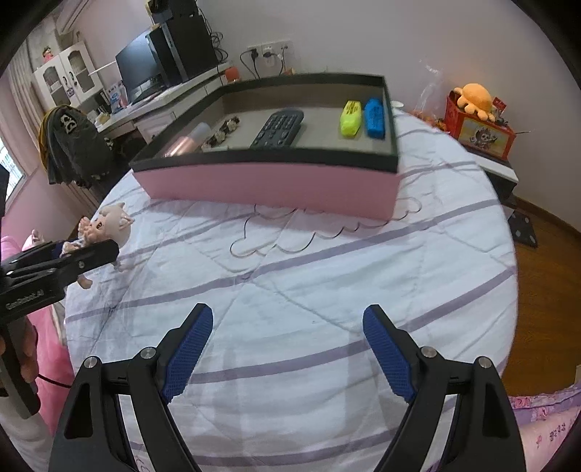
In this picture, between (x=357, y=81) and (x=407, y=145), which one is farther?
(x=357, y=81)

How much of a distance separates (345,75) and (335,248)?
0.27 meters

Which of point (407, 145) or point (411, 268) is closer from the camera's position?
point (411, 268)

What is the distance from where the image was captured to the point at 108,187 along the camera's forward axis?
1.04m

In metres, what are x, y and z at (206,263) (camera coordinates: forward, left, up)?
(0.172, 0.065, -0.012)

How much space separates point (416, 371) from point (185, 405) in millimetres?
136

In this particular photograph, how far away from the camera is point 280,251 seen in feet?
0.54

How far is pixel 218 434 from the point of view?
96 mm

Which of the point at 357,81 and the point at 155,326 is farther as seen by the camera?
the point at 357,81

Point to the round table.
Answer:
(418, 291)

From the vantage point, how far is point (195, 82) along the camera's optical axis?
758 mm

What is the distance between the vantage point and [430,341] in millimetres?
106

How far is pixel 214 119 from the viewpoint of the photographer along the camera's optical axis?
0.32 metres

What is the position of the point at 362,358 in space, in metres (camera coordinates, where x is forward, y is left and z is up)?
(0.111, -0.043, -0.063)

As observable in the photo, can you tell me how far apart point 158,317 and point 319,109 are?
1.085 ft

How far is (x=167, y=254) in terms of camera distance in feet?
0.61

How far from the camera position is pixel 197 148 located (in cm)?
22.8

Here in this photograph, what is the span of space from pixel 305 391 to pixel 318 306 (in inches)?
2.08

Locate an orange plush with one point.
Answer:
(476, 96)
